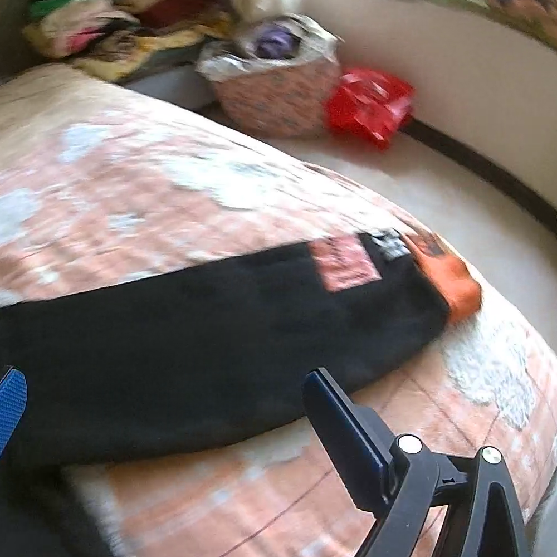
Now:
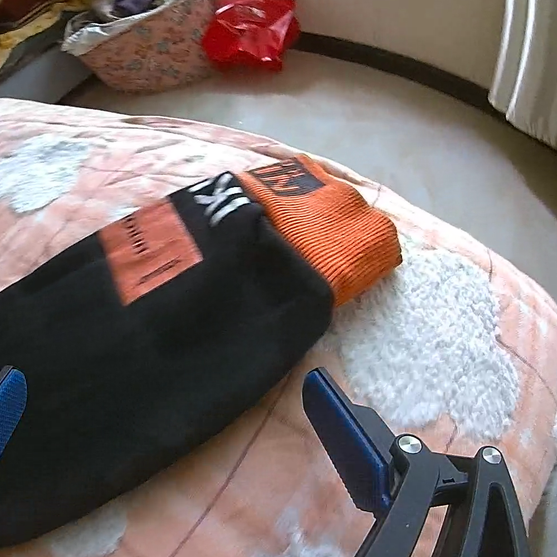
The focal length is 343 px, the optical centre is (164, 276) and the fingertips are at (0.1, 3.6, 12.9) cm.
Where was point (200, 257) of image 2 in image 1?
[379, 276]
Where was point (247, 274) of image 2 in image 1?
[404, 292]
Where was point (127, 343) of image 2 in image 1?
[324, 316]
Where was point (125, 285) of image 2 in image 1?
[329, 279]
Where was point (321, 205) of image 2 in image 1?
[445, 266]
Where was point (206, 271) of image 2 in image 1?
[383, 285]
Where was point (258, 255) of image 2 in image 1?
[412, 283]
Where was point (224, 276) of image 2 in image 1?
[392, 290]
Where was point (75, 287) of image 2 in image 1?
[288, 272]
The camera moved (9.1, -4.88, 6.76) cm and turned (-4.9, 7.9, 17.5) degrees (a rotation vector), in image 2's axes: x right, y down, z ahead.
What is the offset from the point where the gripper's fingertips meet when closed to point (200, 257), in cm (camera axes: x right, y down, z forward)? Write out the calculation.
In image 1: (379, 276)
Lens distortion: too large to triangulate
Depth ≈ 14.8 cm
Right of the camera = (x − centre x) × depth / focal length = (200 − 164) × 14.8 / 343 = 1.6 cm
Down from the camera = (y − centre y) × depth / focal length = (257 − 276) × 14.8 / 343 = -0.8 cm
Offset = (right, down, depth) − fingertips = (1.6, -0.8, 14.8) − (0.1, 3.6, 12.9) = (1.5, -4.4, 1.9) cm
Would closing now pinch that exact spot? no
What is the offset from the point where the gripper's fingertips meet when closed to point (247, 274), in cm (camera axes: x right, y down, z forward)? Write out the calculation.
In image 1: (404, 292)
Lens distortion: too large to triangulate
Depth ≈ 13.5 cm
Right of the camera = (x − centre x) × depth / focal length = (247 − 164) × 13.5 / 343 = 3.3 cm
Down from the camera = (y − centre y) × depth / focal length = (274 − 276) × 13.5 / 343 = -0.1 cm
Offset = (right, down, depth) − fingertips = (3.3, -0.1, 13.5) − (0.1, 3.6, 12.9) = (3.2, -3.7, 0.6) cm
Would closing now pinch that exact spot? no
